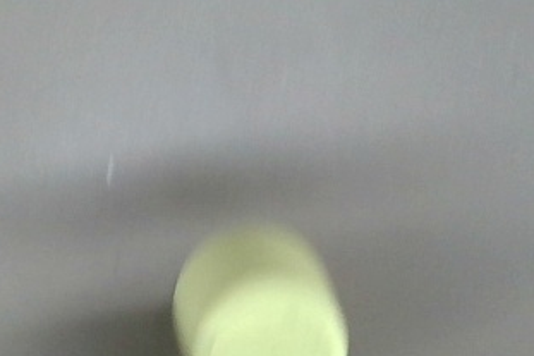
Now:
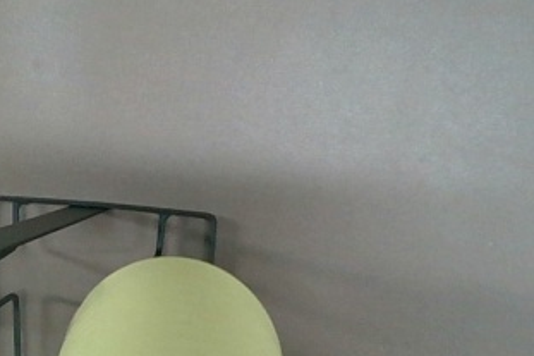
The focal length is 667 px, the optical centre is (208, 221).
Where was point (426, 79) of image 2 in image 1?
out of view
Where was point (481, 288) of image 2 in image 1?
out of view
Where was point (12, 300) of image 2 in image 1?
out of view
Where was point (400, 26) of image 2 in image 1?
out of view
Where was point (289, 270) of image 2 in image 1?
out of view
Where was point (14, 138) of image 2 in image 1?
out of view
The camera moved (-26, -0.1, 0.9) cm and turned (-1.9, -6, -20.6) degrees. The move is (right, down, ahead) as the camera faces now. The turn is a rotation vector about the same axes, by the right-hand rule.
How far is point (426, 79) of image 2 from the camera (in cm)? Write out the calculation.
Match in image 1: out of view, so can't triangulate
Estimated depth: about 32.5 cm
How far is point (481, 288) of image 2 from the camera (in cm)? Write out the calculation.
Match in image 1: out of view, so can't triangulate
Estimated depth: about 33.4 cm
